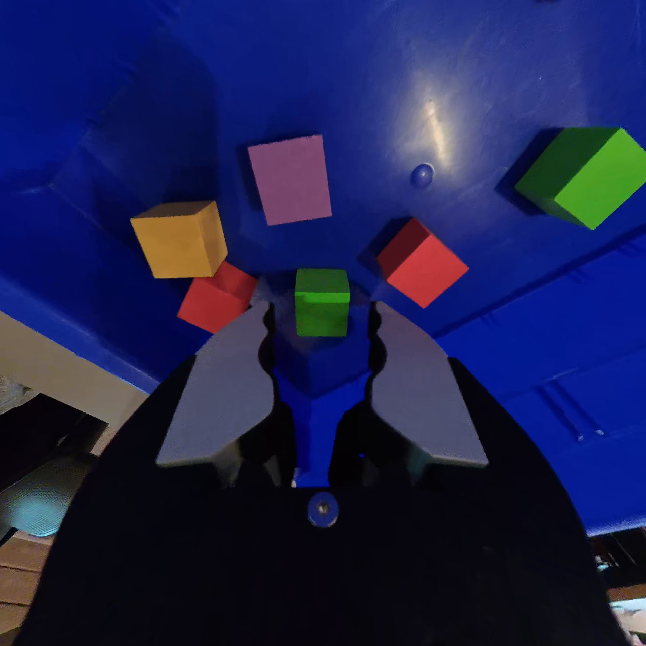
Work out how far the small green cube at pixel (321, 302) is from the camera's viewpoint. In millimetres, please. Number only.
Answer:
123
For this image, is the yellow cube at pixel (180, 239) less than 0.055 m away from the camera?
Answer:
No.
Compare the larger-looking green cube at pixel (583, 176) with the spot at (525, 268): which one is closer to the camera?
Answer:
larger-looking green cube at pixel (583, 176)
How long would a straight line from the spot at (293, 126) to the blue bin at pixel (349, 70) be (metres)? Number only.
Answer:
0.027
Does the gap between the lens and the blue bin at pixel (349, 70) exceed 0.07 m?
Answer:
Yes.
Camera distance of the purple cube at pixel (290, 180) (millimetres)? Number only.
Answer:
95
